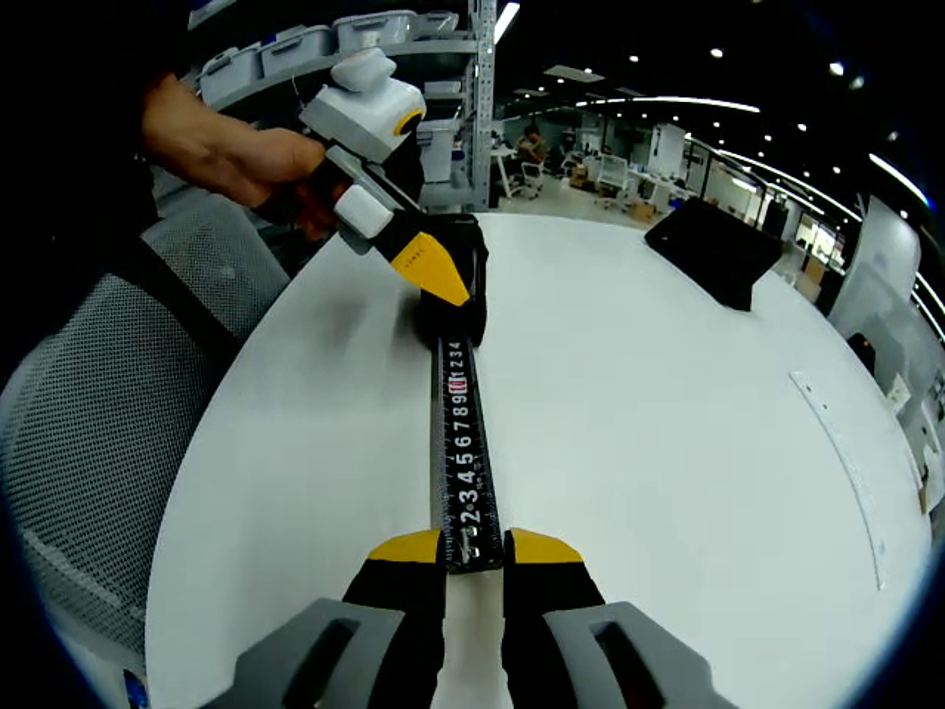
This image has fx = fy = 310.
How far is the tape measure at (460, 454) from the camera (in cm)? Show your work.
Physical span: about 2.5 cm
Endpoints: (433, 458), (487, 451)
Apparent span = sqrt((487 - 433)^2 + (458 - 451)^2) = 54 px
Distance from the camera = focal length * physical span / apparent span = 310 * 2.5 / 54 = 14.4 cm
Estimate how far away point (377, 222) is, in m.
0.16
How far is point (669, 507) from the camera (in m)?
0.14
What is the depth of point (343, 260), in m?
0.35
